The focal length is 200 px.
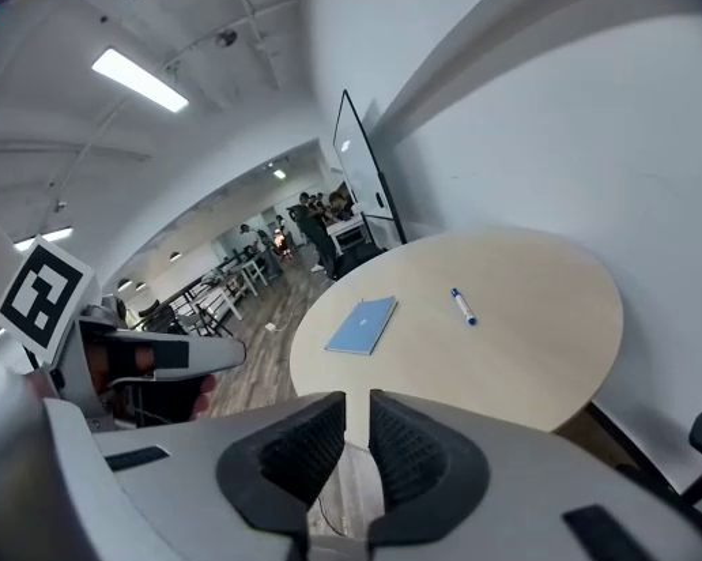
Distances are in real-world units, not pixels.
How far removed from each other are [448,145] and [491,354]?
114.7cm

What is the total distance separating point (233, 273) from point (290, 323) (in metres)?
2.175

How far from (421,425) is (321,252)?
200.0 centimetres

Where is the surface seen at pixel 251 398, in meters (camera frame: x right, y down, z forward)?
(-0.944, 1.096, 1.663)

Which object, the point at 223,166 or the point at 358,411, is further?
the point at 223,166

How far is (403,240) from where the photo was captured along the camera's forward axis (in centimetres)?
140.3

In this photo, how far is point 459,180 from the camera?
41.20 inches

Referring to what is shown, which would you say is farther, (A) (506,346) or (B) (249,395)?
(B) (249,395)

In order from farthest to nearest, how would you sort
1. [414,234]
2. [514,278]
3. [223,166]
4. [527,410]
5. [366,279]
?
[223,166] > [414,234] > [366,279] > [514,278] > [527,410]

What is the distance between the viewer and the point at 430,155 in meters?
1.194

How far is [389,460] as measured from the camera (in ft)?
0.254

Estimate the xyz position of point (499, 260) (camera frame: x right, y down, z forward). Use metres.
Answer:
(0.498, -0.069, 0.597)

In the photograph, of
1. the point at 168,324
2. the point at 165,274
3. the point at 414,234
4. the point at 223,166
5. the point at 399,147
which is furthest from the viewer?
the point at 165,274

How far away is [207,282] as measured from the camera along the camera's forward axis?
3399mm

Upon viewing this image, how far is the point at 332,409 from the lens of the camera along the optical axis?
90mm

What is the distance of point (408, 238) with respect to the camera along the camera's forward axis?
7.361 feet

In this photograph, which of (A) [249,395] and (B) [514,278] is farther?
(A) [249,395]

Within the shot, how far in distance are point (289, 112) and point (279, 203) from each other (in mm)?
2710

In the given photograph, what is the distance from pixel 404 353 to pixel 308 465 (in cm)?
42.0

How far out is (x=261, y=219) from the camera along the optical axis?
524.0cm

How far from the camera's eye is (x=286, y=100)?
2713mm

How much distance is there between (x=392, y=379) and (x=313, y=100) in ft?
13.379

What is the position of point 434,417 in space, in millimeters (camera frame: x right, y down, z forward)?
(34, 56, 71)
